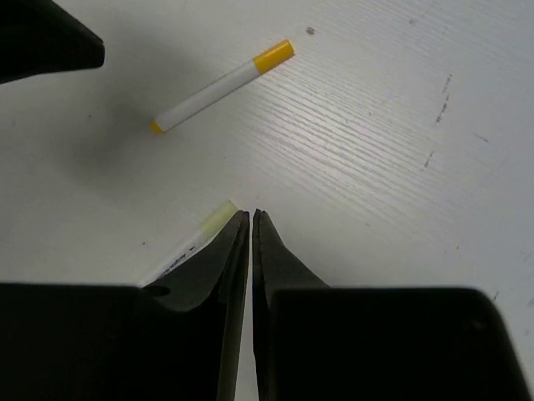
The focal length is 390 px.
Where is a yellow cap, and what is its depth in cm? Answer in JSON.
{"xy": [274, 56], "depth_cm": 29.0}
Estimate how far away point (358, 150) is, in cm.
28.1
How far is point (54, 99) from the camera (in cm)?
32.1
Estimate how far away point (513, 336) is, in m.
0.259
